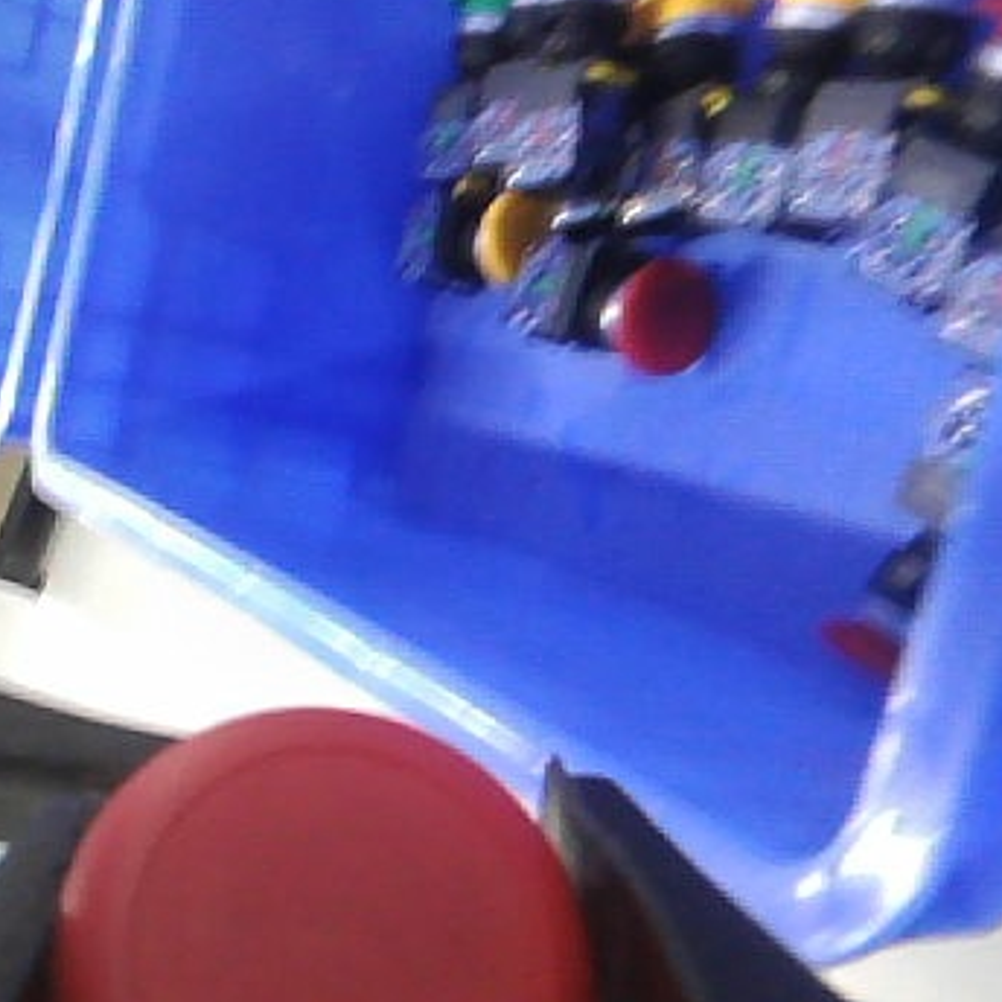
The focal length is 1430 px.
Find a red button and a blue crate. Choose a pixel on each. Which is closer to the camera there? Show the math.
Red button: pixel (324, 977), depth ≈ 9.4 cm
Blue crate: pixel (578, 560), depth ≈ 50.8 cm
Depths: 9.4 < 50.8
Answer: red button
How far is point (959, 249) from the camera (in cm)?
36.2
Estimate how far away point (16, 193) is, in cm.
96.8
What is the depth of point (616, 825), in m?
0.103
